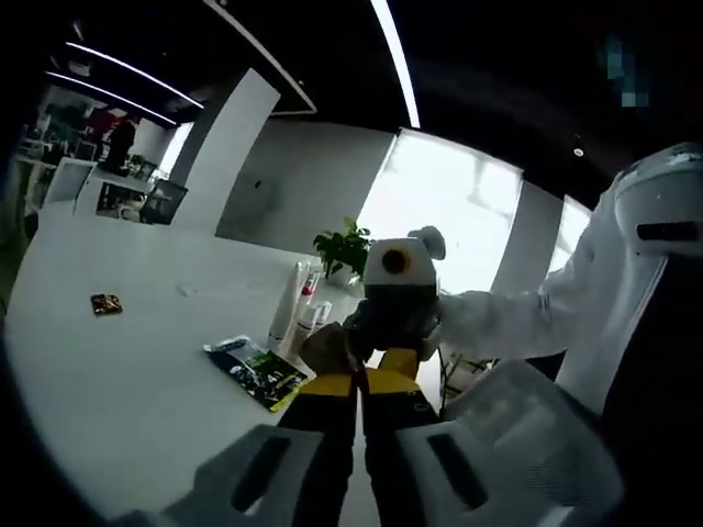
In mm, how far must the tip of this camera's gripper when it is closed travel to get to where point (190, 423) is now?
226

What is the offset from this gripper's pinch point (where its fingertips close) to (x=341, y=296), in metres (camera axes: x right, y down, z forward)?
(-0.064, 0.095, 0.904)

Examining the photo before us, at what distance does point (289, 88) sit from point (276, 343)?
351.6cm

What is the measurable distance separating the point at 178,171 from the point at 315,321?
3022 mm

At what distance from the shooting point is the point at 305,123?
124.65 inches

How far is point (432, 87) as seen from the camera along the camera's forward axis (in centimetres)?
186.6

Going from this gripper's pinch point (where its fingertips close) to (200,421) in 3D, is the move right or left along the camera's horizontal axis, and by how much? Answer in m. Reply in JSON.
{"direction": "left", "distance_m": 0.176}

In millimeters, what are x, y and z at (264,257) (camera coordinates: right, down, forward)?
(-476, -35, 1141)

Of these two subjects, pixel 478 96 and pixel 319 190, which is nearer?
pixel 478 96

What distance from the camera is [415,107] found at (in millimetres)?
1960

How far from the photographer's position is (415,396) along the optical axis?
0.258ft

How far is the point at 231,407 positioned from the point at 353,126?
11.388 feet

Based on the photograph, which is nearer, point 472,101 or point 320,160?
point 472,101

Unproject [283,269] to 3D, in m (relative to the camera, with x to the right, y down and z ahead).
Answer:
(-0.343, 0.025, 1.073)

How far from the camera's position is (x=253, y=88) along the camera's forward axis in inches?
82.74

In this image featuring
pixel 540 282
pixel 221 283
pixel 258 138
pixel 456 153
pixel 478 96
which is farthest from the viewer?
pixel 258 138

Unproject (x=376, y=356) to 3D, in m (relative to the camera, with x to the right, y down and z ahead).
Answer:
(0.053, 0.242, 0.577)

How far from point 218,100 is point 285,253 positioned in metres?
2.419

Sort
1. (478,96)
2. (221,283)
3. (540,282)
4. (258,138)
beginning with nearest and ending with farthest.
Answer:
(221,283), (478,96), (540,282), (258,138)

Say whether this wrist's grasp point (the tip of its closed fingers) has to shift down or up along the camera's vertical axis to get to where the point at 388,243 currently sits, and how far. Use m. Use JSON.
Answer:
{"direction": "up", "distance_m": 0.071}

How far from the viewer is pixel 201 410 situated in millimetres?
191

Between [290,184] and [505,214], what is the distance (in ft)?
9.482

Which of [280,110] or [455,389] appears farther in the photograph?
[280,110]

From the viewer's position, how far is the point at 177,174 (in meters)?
2.113

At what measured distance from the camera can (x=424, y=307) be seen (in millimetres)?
211

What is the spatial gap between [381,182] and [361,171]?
0.983 feet

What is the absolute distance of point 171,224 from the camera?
207.9 cm
